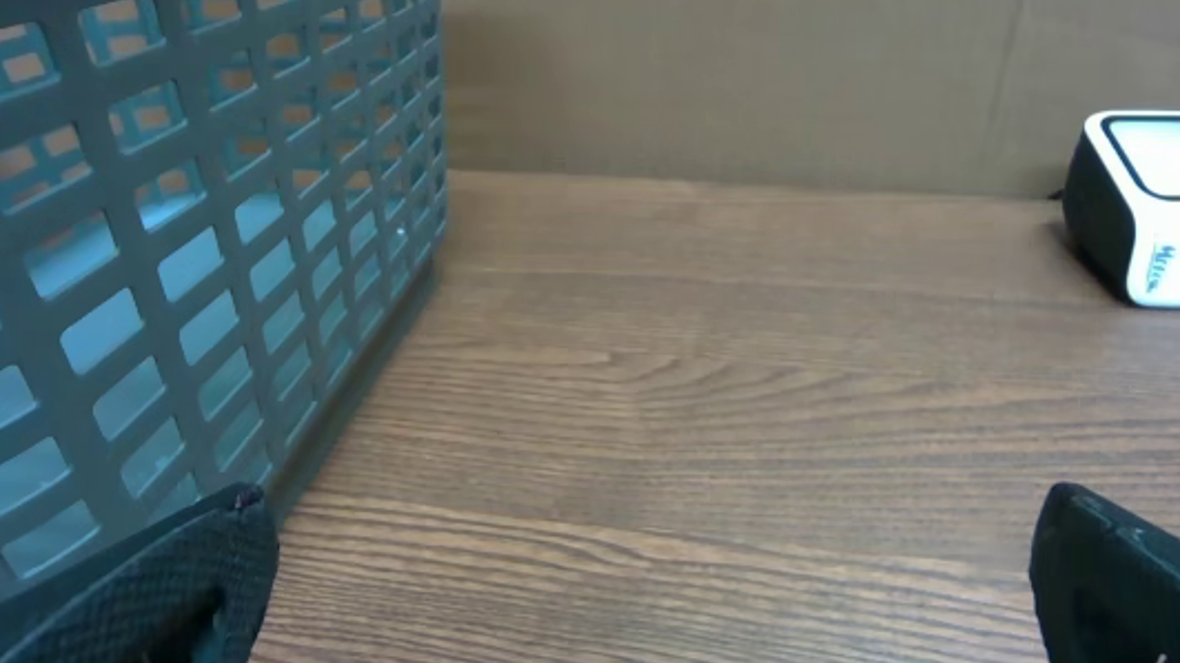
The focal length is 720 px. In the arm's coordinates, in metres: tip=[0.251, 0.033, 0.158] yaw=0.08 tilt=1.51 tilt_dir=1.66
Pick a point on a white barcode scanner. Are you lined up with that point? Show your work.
White barcode scanner: pixel (1178, 222)
Going straight down, the gripper lands: below the picture
Gap right in the picture ≈ 0.308 m
Gap up in the picture ≈ 0.306 m
Picture right, in the arm's axes = (cos(yaw), sin(yaw)) = (cos(0.08), sin(0.08)) = (0.997, 0.080)
Picture up, in the arm's axes = (-sin(yaw), cos(yaw)) = (-0.080, 0.997)
Move = gap right · picture right + gap up · picture up = 0.308 · (0.997, 0.080) + 0.306 · (-0.080, 0.997) = (0.283, 0.330) m
New position = tip + move = (0.251, 0.033) + (0.283, 0.330) = (0.534, 0.363) m
Length of the move = √(0.283² + 0.330²) = 0.435 m
Lined up (within 0.02 m)? 0.435 ≥ 0.02, so no
